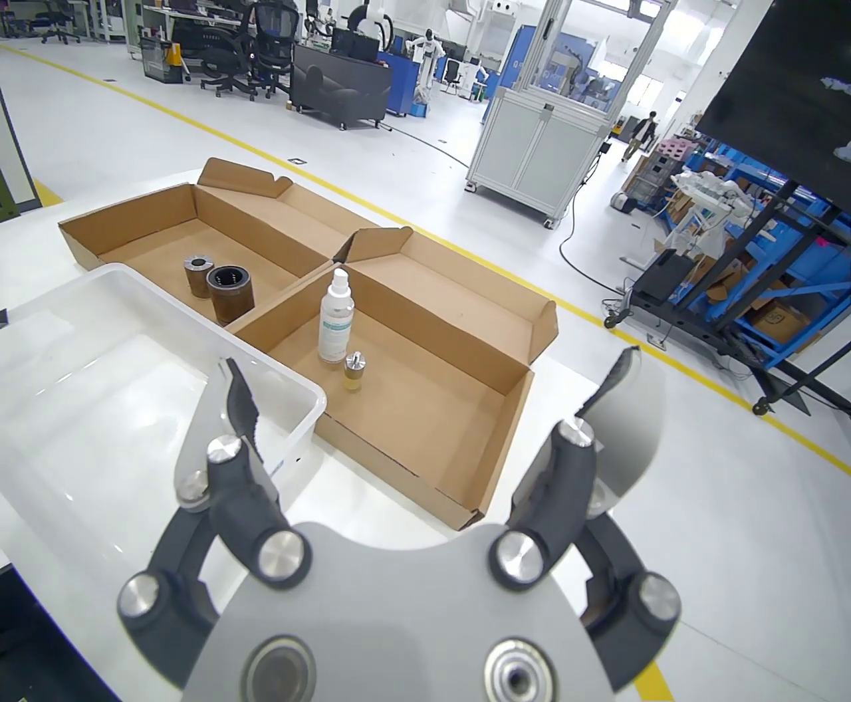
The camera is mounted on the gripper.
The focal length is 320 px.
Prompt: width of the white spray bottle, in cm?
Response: 4.0

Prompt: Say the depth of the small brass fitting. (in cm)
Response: 39.5

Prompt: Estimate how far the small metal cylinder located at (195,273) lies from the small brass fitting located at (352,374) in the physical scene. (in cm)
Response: 26.2

